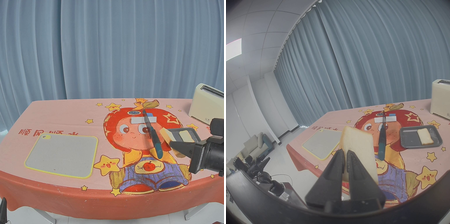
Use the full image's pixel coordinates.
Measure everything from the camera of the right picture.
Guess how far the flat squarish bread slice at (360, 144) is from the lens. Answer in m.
0.096 m
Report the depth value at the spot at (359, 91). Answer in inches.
43.3 in
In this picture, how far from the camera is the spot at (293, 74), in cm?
185.2 cm
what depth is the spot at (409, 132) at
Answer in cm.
21.4 cm
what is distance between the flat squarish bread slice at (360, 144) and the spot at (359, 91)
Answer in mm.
1101 mm
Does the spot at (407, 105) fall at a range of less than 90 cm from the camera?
yes
